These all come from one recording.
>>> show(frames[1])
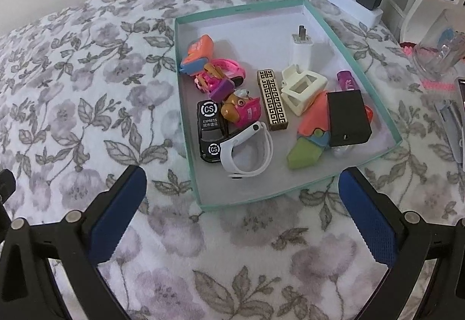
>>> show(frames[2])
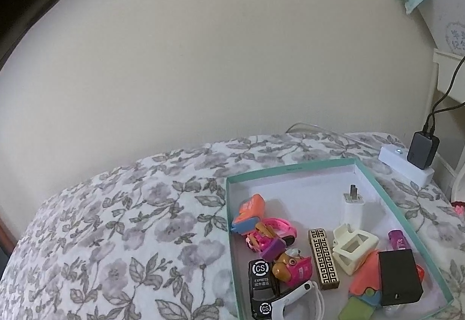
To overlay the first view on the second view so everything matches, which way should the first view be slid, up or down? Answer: down
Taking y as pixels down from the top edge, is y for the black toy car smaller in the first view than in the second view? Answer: yes
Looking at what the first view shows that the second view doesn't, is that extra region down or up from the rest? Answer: down
